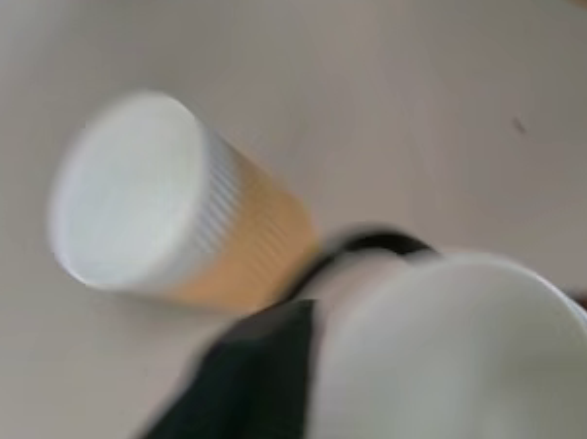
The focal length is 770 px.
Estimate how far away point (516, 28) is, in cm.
29.9
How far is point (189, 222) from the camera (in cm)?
25.6
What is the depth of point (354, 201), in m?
0.310
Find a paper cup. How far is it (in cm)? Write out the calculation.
Pixel: (160, 212)
Edges: (116, 291), (230, 148)
Span in pixels = √((230 − 116)² + (291 − 148)²) = 183 px
Physical span ≈ 6.3 cm
Distance from the camera = focal length × physical span / span in pixels = 770 × 6.3 / 183 = 26.5 cm
